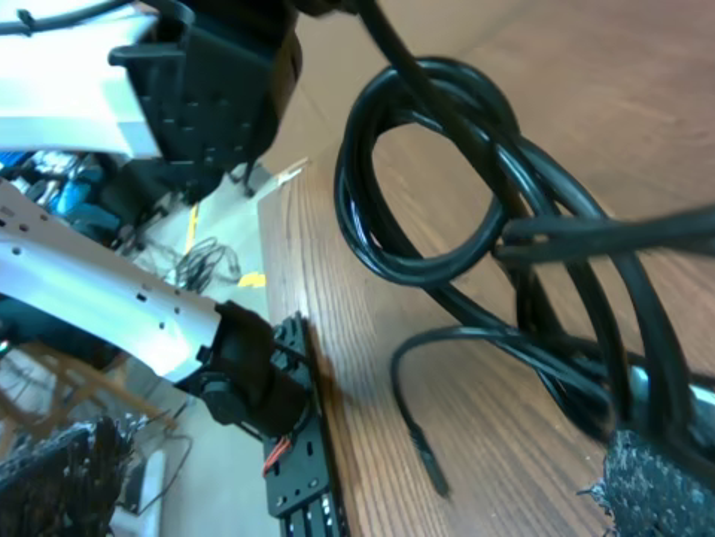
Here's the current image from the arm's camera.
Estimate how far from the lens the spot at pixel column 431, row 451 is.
0.430 metres
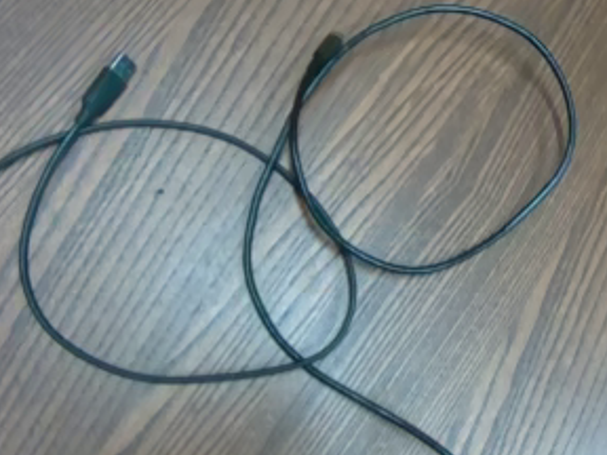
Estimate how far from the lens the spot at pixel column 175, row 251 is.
0.427 metres
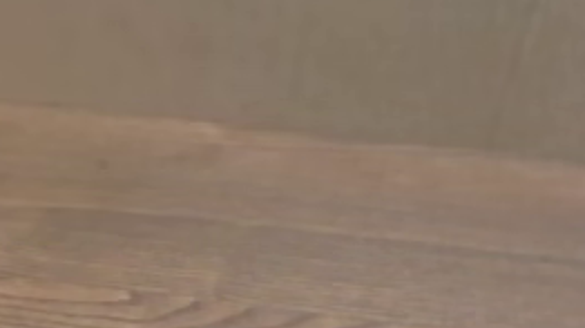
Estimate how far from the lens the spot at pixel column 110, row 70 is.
0.612 metres
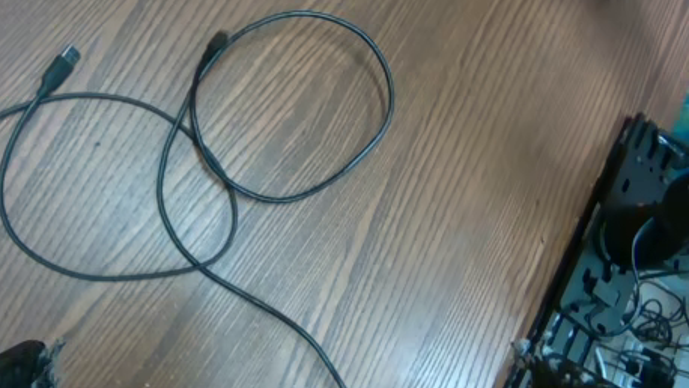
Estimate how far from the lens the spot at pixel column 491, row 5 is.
0.549 metres
